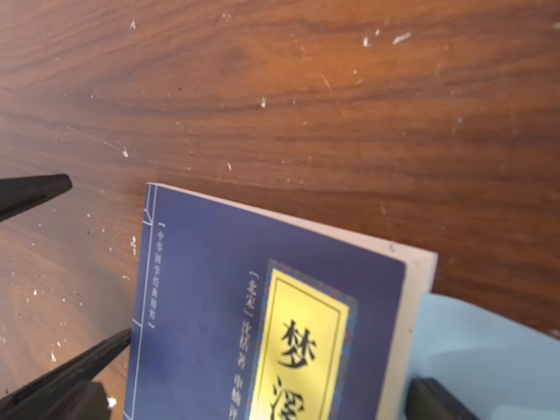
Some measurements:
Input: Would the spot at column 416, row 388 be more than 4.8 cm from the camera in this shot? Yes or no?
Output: yes
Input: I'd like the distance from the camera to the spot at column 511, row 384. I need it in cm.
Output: approximately 9.5 cm
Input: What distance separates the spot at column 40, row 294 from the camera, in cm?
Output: approximately 25.1 cm
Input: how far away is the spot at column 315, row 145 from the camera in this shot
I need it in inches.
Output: approximately 4.8 in
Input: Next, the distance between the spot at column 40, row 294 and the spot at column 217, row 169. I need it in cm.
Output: approximately 21.8 cm
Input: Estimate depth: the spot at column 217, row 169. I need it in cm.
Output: approximately 14.7 cm
